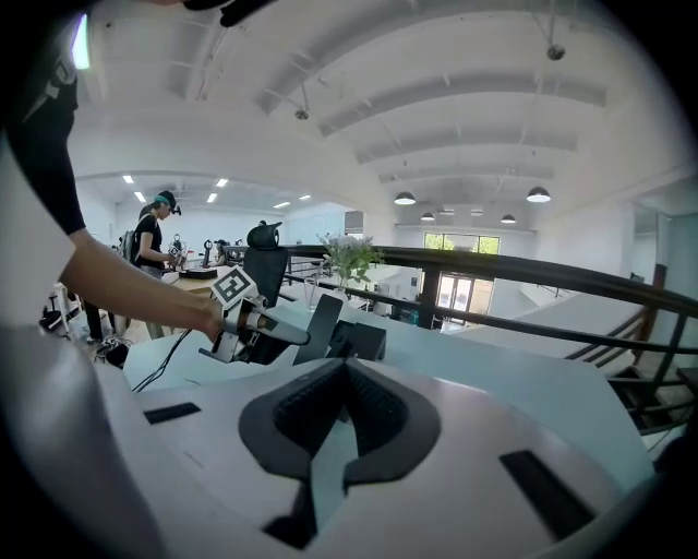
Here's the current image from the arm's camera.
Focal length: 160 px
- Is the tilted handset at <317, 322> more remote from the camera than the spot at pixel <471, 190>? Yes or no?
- No
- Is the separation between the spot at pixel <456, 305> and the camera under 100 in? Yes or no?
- No
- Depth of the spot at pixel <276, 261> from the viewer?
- Close to 89.3 cm.
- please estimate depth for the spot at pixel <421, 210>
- Somewhere near 581.1 cm.
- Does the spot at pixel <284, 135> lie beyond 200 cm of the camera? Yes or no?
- Yes
